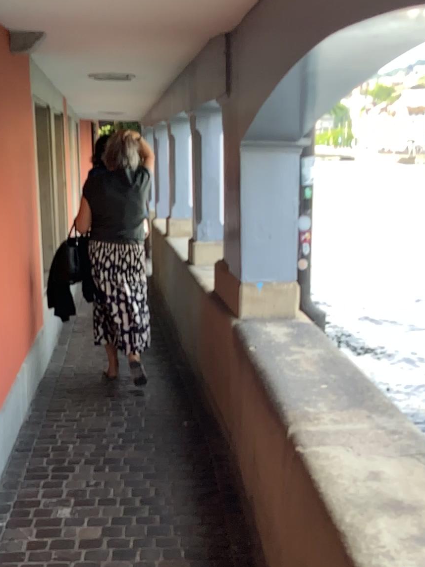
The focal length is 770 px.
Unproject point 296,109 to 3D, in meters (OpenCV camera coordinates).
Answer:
(0.32, -0.65, 2.99)

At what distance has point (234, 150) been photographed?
372cm

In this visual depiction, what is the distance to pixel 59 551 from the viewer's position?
284 centimetres

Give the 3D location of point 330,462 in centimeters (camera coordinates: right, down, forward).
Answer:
(32, 49, 209)

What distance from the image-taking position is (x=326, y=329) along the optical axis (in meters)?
3.61

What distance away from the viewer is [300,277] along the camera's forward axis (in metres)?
4.11

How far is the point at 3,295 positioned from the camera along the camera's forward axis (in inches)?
154

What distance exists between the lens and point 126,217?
498 cm

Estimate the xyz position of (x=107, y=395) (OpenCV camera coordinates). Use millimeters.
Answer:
(-654, 701, 4776)

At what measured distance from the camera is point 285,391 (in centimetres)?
270

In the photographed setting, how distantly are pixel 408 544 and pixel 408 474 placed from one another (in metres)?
0.39

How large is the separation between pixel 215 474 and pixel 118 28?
2.10 metres

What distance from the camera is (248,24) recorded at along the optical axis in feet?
10.4

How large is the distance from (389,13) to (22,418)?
3.27 m

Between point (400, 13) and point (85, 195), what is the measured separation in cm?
346

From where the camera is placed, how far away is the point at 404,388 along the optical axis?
2.74 metres

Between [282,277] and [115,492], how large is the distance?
1346 millimetres
